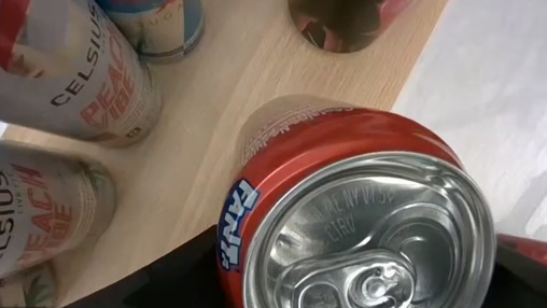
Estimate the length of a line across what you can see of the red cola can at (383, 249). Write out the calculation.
Physical span ~ 6.0 cm
Endpoints: (221, 215), (490, 272)
Span in the image = sqrt((490 - 221)**2 + (272 - 215)**2) = 275 px
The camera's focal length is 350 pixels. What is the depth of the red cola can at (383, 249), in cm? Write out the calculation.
Distance from the camera = focal length * physical span / span in the image = 350 * 6.0 / 275 = 7.6 cm
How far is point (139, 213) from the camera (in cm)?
20.6
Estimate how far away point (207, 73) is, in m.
0.21
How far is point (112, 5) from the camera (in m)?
0.13
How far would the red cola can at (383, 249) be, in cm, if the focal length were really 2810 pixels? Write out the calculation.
Distance from the camera = focal length * physical span / span in the image = 2810 * 6.0 / 275 = 61.3 cm
